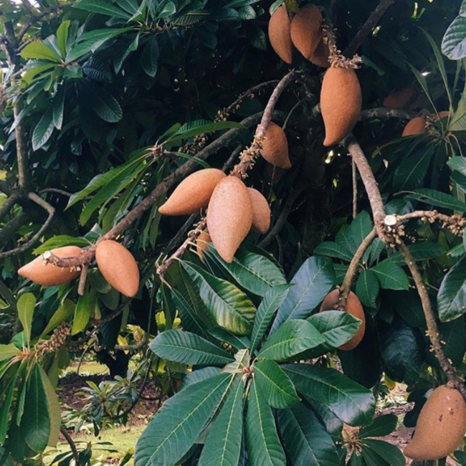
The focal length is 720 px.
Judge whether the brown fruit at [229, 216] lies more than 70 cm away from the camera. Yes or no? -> Yes.
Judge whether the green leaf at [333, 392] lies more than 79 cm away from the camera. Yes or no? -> Yes.
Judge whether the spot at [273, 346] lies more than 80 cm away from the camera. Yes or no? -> Yes.
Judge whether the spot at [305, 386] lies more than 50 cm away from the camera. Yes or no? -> Yes.
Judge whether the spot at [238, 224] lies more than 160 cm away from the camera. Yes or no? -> No.
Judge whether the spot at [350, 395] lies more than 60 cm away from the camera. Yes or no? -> Yes.
